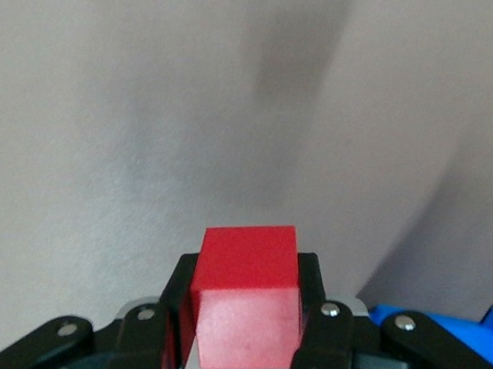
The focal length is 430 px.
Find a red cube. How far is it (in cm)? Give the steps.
Pixel: (247, 312)
Edges: (192, 299), (300, 297)
Apparent size = sqrt((300 - 192)^2 + (299 - 297)^2) = 108 px
Physical size: about 3.4 cm
Distance from the camera = focal length * physical size / apparent size = 430 * 3.4 / 108 = 13.5 cm
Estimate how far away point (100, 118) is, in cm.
23.9
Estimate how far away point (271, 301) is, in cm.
13.3
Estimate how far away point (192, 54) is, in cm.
23.2
